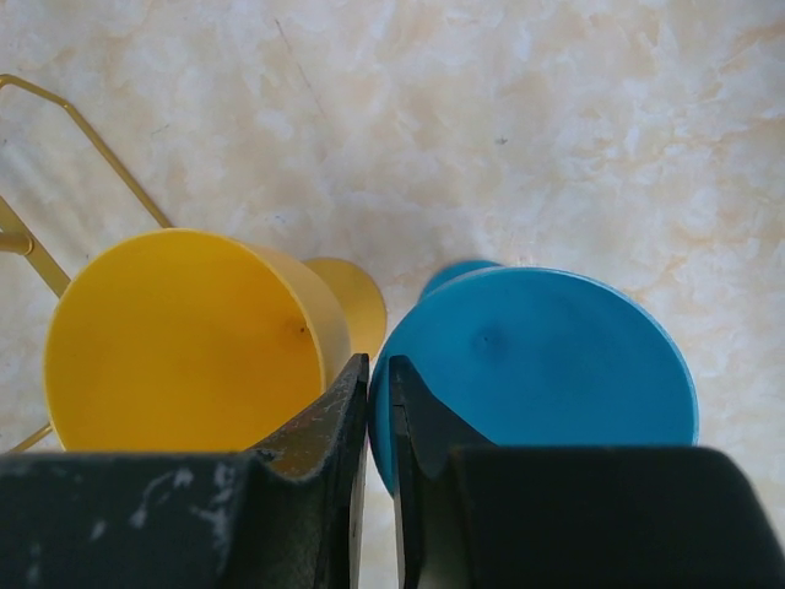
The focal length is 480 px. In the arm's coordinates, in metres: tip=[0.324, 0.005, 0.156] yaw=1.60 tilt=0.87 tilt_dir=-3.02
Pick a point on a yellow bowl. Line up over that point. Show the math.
Yellow bowl: pixel (191, 340)
Going straight down, the gripper lands at: (380, 363)
Offset right in the picture ~ -0.076 m
Offset up in the picture ~ 0.003 m
Picture right, in the arm's axes = (cos(yaw), sin(yaw)) = (cos(1.60), sin(1.60)) = (-0.029, 1.000)
Picture up, in the arm's axes = (-sin(yaw), cos(yaw)) = (-1.000, -0.029)
Move = offset right * picture right + offset up * picture up = -0.076 * (-0.029, 1.000) + 0.003 * (-1.000, -0.029) = (-0.001, -0.076) m
Goal = tip + move = (0.324, 0.005) + (-0.001, -0.076) = (0.323, -0.071) m
Length of the move = sqrt((-0.001)**2 + (-0.076)**2) = 0.076 m
Lined up before moving (within 0.02 m)? 0.076 >= 0.02, so no
